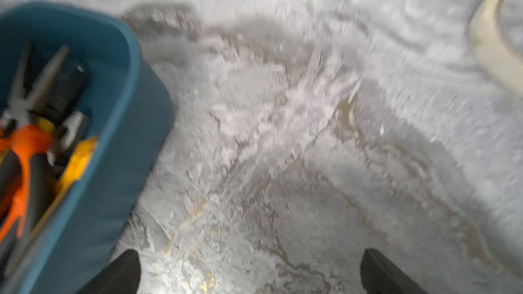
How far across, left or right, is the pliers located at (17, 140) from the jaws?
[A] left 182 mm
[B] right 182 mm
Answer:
A
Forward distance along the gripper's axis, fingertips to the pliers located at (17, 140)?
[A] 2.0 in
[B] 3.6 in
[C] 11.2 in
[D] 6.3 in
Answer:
B
